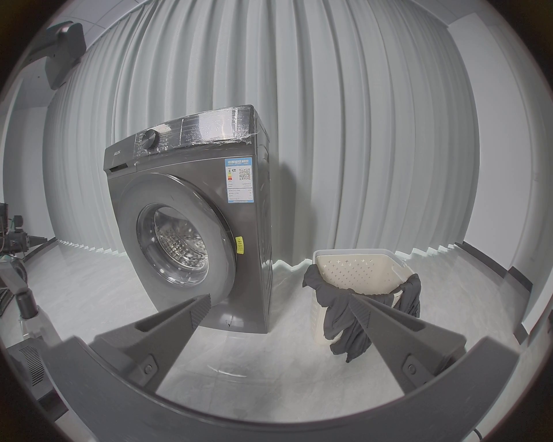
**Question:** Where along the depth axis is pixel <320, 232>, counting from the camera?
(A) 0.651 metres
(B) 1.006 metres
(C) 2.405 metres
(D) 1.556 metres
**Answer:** B

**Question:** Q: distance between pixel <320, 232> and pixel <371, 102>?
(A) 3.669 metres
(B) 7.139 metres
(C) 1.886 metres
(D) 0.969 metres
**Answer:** D

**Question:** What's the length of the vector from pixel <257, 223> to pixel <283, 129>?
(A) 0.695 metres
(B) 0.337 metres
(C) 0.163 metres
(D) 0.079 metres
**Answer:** A

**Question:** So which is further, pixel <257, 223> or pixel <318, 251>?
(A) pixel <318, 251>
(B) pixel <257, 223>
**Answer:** A

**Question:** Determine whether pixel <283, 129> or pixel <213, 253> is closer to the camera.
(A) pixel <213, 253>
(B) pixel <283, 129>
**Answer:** A

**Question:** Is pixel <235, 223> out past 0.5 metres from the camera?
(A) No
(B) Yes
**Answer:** A

